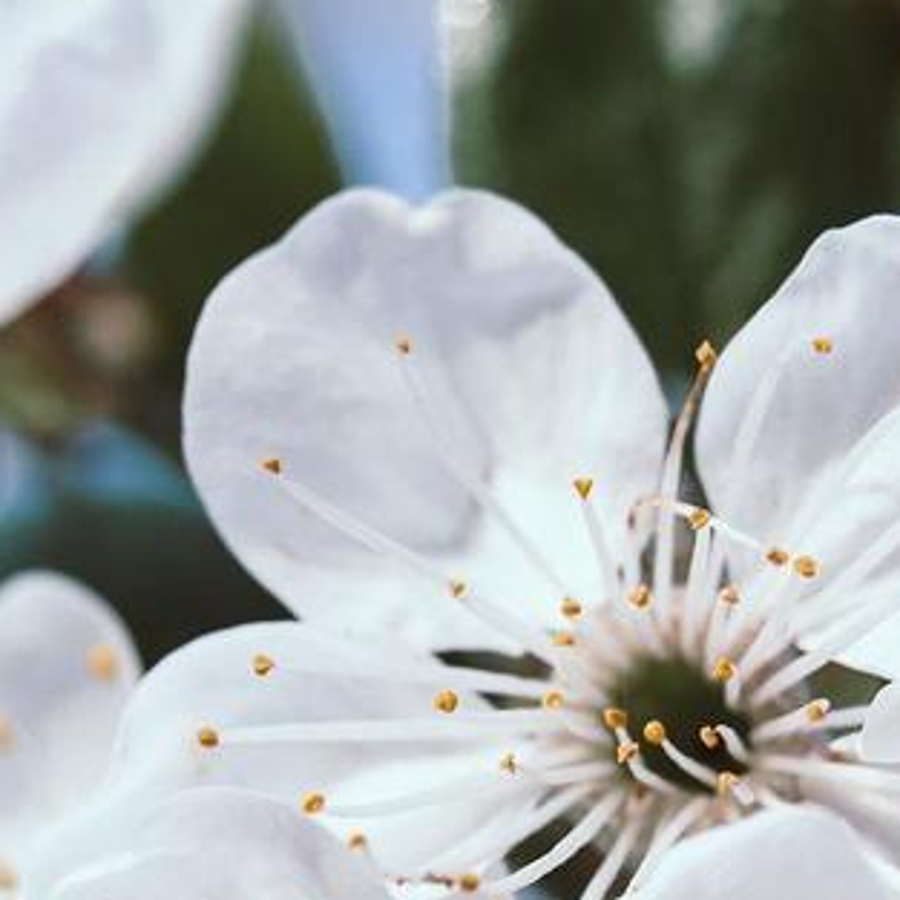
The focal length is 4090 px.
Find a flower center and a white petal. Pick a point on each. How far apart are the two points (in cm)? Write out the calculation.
Flower center: pixel (677, 720), depth ≈ 9.7 cm
White petal: pixel (421, 415), depth ≈ 9.7 cm
Gap across the image ≈ 0.9 cm
Depth gap = 9.7 - 9.7 = 0.0 cm
Total distance = sqrt(gap across the image^2 + depth gap^2) = sqrt(0.9^2 + 0.0^2) = 0.9 cm
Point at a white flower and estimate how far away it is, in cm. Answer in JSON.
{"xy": [717, 608], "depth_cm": 9.5}
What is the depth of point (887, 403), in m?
0.093
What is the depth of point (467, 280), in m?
0.097
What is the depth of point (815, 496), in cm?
9.5
